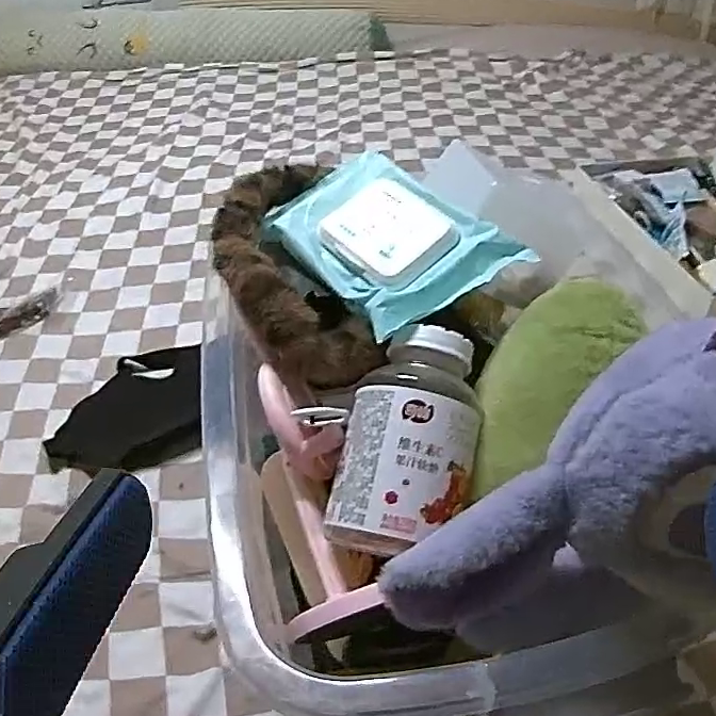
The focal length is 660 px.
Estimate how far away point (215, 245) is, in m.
0.367
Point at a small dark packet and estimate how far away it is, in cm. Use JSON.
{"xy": [16, 316], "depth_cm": 60.0}
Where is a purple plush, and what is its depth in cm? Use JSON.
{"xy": [650, 482], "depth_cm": 19.2}
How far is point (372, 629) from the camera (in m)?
0.267
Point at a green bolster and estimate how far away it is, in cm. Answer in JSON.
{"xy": [181, 39], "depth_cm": 122.1}
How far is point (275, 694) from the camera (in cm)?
18.7
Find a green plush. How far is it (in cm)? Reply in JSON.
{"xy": [554, 364], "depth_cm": 32.5}
